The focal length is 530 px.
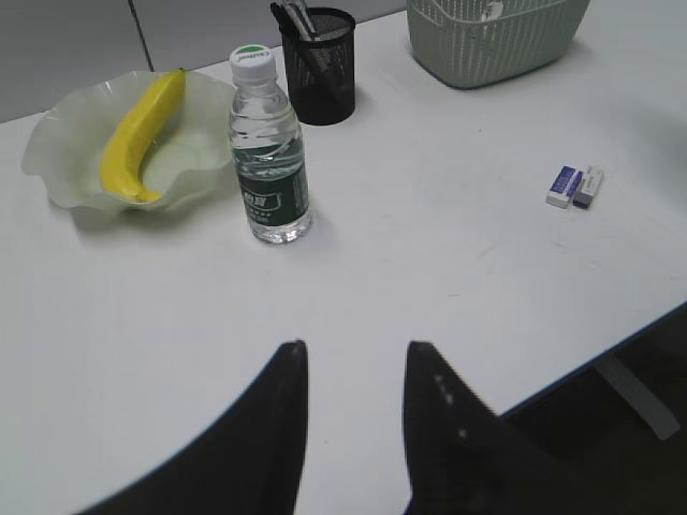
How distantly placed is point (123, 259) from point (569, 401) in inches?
40.00

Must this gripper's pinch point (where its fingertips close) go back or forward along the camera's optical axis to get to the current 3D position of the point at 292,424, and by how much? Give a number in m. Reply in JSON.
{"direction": "back", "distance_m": 0.024}

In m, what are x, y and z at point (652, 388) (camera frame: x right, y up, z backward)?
(0.673, -0.329, -1.163)

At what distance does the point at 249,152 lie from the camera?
41.0 cm

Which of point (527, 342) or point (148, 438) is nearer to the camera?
point (148, 438)

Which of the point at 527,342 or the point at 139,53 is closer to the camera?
the point at 527,342

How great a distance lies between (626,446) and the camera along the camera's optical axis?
3.537 ft

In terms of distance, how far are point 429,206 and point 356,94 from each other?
0.687 ft

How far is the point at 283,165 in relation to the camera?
0.422 metres

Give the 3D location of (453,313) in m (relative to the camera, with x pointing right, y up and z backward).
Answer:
(0.089, -0.061, -0.427)

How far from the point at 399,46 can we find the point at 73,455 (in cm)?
60.8

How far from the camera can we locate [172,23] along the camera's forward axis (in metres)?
0.654

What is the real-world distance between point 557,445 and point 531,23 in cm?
85.4

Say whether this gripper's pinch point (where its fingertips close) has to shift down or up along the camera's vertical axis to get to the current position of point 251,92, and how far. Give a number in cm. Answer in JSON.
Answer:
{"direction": "up", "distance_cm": 14.1}

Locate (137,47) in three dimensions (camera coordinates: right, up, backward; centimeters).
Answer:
(-25.2, 23.3, -65.3)

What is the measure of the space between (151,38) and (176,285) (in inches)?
14.19

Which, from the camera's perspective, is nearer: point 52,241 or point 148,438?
point 148,438

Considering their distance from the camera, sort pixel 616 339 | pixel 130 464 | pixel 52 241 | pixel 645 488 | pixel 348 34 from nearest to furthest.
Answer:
pixel 130 464 → pixel 616 339 → pixel 52 241 → pixel 348 34 → pixel 645 488

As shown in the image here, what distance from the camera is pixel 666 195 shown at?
511 millimetres

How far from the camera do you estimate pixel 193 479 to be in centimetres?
6.8

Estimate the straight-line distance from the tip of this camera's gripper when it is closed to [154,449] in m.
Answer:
0.294

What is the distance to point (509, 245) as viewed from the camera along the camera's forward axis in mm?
475

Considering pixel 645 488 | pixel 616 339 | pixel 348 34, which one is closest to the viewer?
pixel 616 339

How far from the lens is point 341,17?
581 mm

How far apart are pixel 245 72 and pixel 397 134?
25.5cm

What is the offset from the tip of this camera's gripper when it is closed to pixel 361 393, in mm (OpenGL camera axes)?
(10, -77, -263)

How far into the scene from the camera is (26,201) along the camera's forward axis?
0.534 metres
